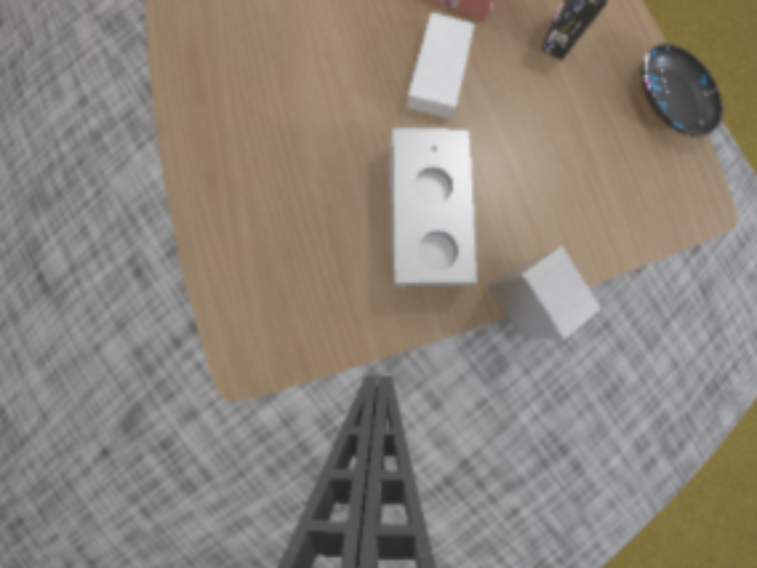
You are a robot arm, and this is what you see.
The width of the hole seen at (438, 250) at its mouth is 2 cm.
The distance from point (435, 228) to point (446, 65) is 11 cm.
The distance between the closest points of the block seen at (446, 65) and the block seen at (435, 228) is 2 cm.
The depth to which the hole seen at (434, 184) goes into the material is 1 cm.
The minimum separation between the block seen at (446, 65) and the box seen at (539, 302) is 10 cm.
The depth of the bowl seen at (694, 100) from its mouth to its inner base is 2 cm.
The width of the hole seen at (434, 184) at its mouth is 2 cm.
